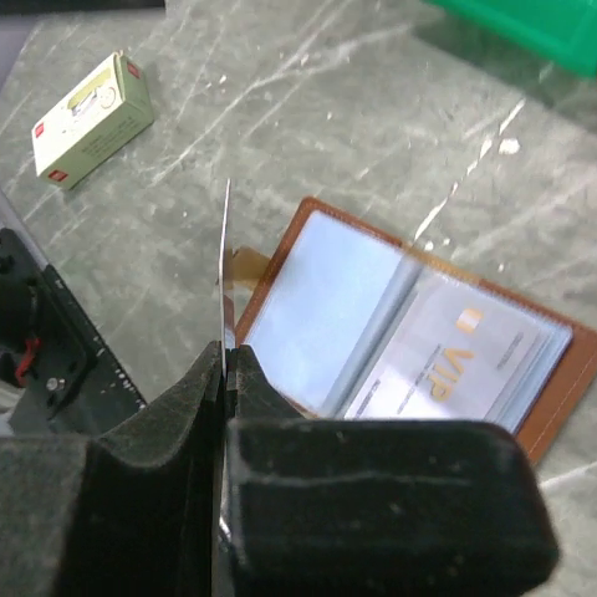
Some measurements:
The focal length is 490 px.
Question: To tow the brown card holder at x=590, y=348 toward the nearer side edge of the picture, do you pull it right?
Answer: yes

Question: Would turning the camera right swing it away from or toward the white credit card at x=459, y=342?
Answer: toward

